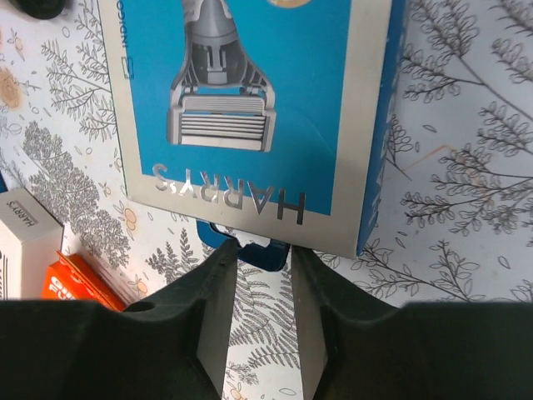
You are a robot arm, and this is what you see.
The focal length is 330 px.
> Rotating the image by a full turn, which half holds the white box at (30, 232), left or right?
Left
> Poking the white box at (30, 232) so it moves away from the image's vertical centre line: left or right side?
Right
